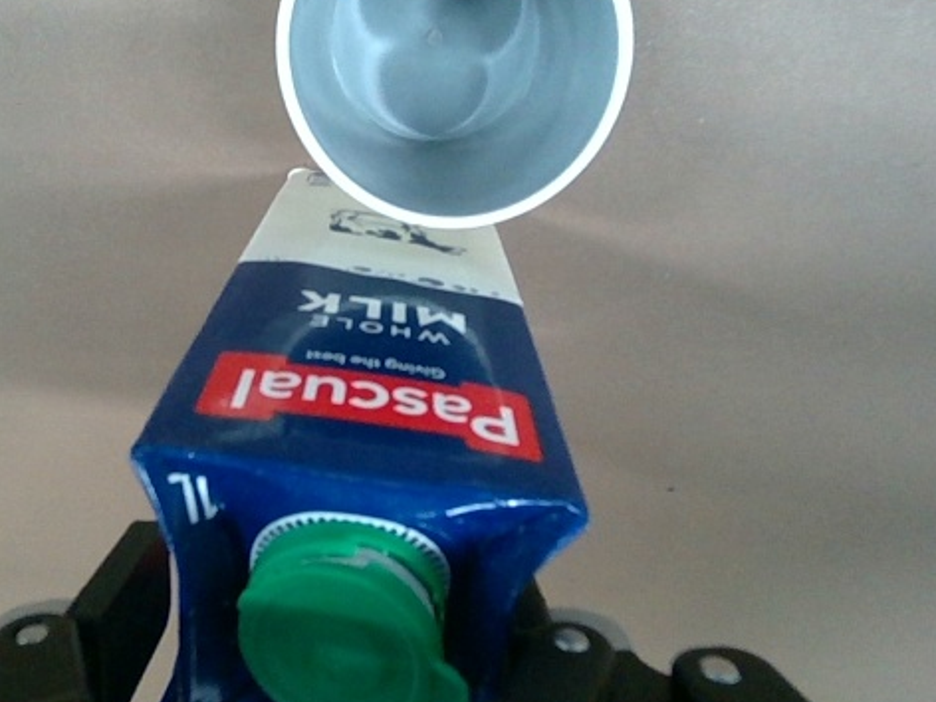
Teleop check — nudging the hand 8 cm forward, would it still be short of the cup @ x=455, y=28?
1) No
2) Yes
2)
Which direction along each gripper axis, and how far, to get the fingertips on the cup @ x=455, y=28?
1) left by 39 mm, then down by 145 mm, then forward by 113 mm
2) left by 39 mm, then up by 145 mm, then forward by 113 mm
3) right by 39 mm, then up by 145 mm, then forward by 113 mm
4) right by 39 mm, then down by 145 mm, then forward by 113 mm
3)
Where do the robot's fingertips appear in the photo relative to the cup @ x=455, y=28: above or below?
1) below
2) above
1)
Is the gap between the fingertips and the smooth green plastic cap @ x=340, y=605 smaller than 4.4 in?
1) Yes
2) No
1)
